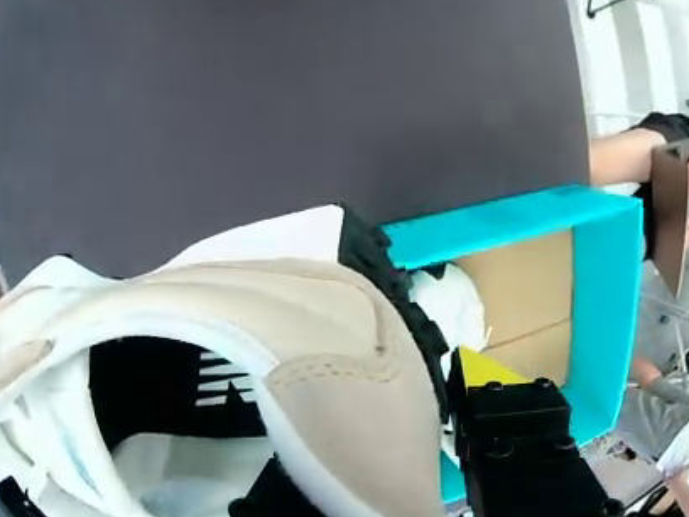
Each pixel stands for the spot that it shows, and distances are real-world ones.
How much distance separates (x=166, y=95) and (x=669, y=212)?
919mm

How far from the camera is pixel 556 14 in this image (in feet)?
1.081

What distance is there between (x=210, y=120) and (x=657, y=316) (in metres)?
2.314

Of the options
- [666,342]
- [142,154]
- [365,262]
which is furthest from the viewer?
[666,342]

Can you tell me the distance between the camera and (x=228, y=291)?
7.8 centimetres

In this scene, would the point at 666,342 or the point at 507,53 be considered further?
the point at 666,342

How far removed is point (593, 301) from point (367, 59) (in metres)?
0.433

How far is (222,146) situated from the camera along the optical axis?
0.379m

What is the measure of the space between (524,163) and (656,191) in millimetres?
515

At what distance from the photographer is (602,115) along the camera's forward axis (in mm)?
1091

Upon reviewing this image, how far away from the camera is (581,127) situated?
0.381 metres

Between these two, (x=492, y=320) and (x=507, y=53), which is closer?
(x=507, y=53)

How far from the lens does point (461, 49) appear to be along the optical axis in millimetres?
350

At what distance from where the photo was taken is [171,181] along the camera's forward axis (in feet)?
1.274

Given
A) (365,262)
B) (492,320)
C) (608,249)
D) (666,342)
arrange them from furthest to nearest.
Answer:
1. (666,342)
2. (492,320)
3. (608,249)
4. (365,262)

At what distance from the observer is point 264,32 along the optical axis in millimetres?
340

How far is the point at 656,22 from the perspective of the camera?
94.3 cm

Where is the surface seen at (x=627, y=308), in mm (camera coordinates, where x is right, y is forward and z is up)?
(333, 328, -72)

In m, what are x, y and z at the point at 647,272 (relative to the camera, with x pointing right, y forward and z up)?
(1.558, 1.366, -0.127)

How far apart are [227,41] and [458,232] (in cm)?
33.5

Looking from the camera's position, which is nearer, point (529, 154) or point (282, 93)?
point (282, 93)

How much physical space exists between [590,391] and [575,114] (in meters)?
0.433

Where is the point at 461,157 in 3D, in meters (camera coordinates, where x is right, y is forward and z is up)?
(0.137, 0.392, 0.119)
